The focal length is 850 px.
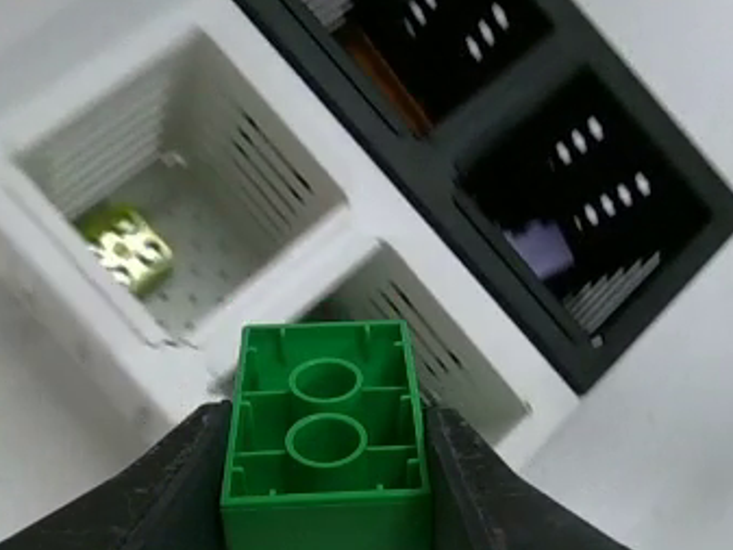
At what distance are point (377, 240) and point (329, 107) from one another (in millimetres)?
50

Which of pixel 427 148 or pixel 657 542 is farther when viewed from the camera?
pixel 657 542

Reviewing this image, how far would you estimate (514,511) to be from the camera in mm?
93

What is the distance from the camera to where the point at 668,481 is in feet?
1.421

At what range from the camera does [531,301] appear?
0.956 feet

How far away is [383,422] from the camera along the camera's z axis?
14.4 centimetres

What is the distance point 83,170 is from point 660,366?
0.306m

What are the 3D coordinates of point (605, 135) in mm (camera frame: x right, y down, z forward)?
(95, -55, 341)

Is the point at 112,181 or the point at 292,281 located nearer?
the point at 292,281

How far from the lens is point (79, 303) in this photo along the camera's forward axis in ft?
0.815

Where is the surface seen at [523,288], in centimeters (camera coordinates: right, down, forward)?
(5.3, 0.5, 29.2)

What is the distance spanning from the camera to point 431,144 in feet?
0.966

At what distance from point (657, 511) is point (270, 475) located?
350 mm

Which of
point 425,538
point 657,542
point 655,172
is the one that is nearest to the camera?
point 425,538

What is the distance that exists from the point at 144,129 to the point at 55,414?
13.1 cm

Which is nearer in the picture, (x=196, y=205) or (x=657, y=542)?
(x=196, y=205)

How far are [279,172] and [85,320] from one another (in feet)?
0.316

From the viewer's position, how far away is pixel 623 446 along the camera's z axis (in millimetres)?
431

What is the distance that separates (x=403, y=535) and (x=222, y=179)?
25.7cm

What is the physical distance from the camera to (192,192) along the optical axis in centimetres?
38.1

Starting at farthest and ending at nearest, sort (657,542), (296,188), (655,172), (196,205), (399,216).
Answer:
(657,542), (196,205), (655,172), (296,188), (399,216)

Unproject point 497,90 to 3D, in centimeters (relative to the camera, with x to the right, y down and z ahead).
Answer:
(4.6, -6.5, 30.6)

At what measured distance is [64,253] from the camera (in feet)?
0.824
